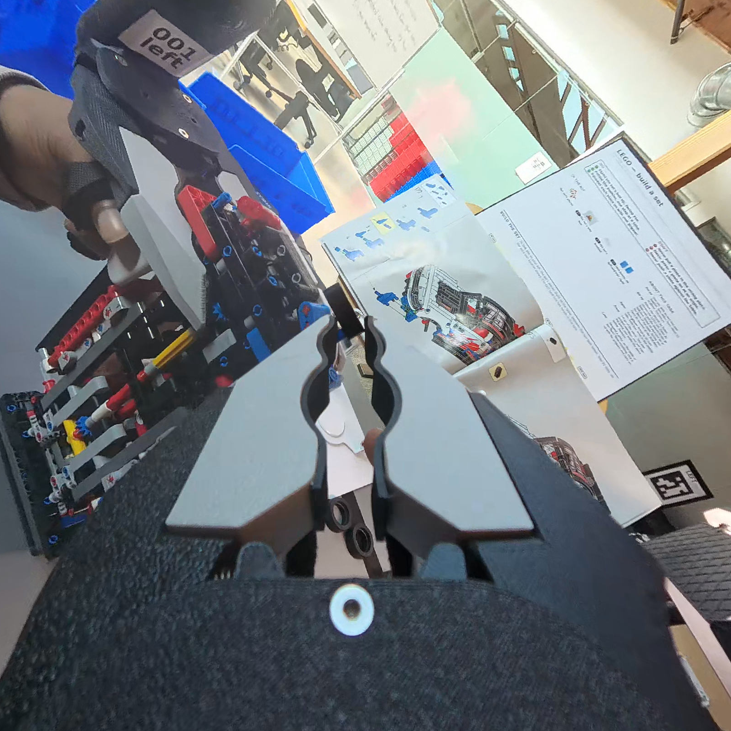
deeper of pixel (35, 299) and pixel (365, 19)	pixel (365, 19)
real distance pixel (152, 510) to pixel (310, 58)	4.481 m
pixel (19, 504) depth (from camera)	0.256 m
